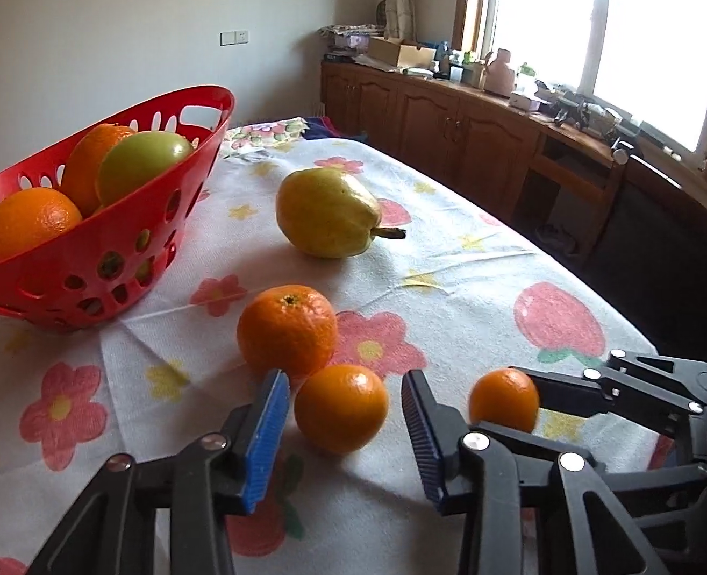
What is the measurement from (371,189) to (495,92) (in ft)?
4.48

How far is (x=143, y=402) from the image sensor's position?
131 mm

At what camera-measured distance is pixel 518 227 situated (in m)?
1.26

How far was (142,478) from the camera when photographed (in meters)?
0.06

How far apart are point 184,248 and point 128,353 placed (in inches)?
3.74

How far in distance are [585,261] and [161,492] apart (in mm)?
799

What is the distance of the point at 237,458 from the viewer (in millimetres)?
70

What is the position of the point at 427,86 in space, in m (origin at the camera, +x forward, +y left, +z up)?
(1.259, -0.336, 0.901)

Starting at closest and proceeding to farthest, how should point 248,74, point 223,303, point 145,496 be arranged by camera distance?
point 145,496 → point 223,303 → point 248,74

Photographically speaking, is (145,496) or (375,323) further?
(375,323)

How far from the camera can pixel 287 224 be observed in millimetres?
195

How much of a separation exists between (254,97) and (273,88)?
0.13 meters

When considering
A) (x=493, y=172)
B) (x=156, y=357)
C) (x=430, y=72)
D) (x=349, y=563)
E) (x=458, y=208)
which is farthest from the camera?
(x=430, y=72)

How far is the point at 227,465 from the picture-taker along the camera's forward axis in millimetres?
70

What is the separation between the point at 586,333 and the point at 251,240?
251 millimetres

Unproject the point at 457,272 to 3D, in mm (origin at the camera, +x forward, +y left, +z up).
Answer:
(222, -73, 10)

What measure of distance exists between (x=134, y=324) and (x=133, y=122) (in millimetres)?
195

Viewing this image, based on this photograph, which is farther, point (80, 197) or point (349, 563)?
point (80, 197)

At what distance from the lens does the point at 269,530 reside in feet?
0.33

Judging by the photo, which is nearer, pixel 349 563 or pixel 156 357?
pixel 349 563

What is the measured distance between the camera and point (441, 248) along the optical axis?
242 mm

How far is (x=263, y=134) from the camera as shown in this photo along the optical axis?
114.6 cm

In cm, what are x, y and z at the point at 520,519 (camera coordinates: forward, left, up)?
(4.8, -3.4, -4.7)
